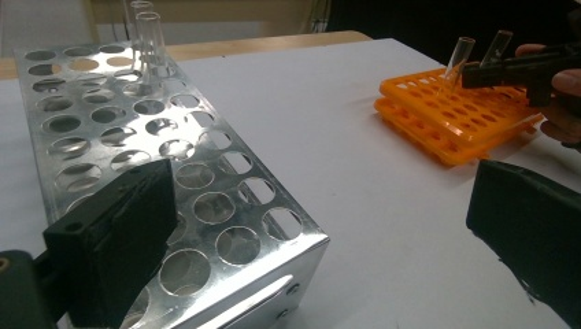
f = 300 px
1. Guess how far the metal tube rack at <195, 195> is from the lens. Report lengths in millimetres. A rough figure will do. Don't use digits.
One hundred forty-four millimetres.
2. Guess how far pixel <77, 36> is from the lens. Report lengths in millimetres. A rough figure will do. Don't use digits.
One thousand nine hundred twenty-five millimetres.
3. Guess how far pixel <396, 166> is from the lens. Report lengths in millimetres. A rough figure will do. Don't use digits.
Three hundred eleven millimetres.
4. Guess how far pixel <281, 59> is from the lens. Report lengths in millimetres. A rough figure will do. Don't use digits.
Four hundred sixty-one millimetres.
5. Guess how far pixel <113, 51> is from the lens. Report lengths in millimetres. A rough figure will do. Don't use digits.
Two hundred thirty-eight millimetres.
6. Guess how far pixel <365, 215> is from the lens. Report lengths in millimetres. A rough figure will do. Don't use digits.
Two hundred fifty-two millimetres.
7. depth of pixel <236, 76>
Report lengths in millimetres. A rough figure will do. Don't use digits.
Three hundred ninety-seven millimetres.
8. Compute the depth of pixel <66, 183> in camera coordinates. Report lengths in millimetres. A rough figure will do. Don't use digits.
One hundred thirty-seven millimetres.
